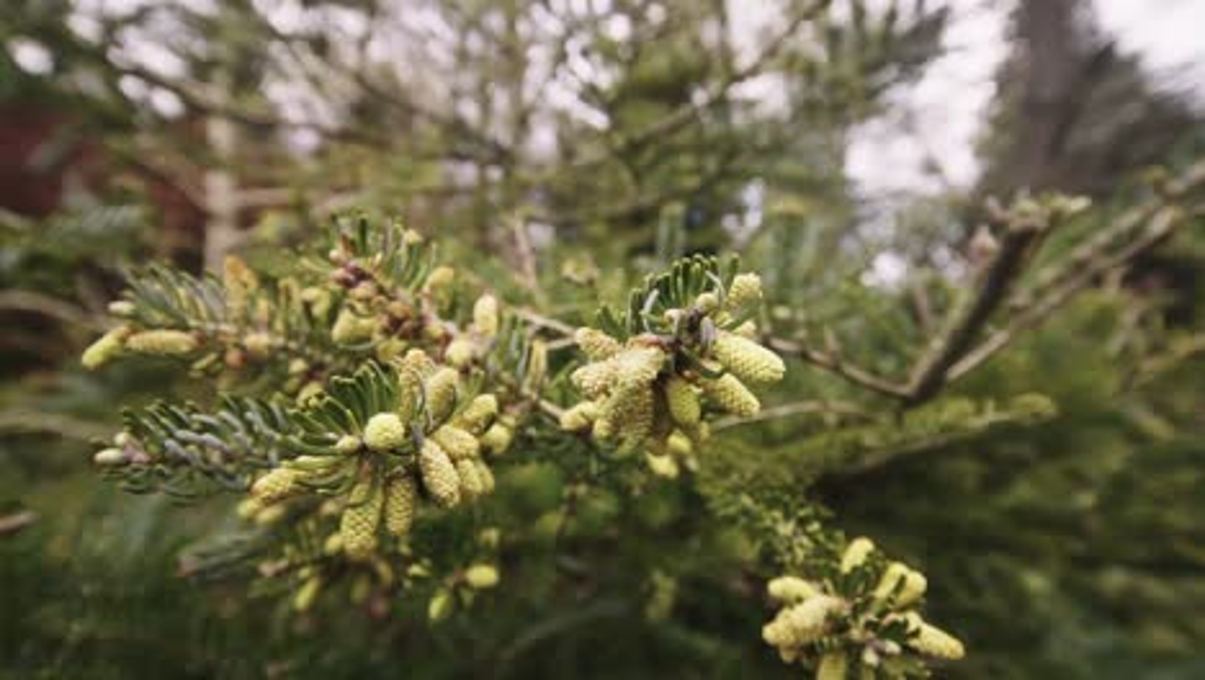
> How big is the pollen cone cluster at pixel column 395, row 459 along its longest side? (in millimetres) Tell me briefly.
Looks like 43 millimeters.
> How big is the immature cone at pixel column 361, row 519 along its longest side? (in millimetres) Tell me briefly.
Looks like 13 millimeters.
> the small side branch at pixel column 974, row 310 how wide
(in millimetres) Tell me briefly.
Probably around 8 millimeters.
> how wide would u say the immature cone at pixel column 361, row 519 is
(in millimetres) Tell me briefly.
roughly 6 millimeters
